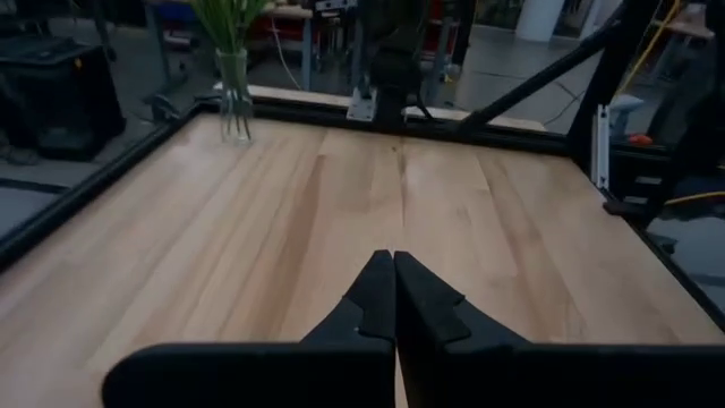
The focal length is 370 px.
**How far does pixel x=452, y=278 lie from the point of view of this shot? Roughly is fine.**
41 cm

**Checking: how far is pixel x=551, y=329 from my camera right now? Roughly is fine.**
36 cm

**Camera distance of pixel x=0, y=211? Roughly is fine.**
168 cm

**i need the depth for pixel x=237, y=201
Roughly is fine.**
48 cm

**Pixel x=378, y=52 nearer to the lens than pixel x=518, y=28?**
Yes

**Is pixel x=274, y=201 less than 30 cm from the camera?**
No

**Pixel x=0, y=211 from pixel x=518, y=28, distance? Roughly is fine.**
575 cm

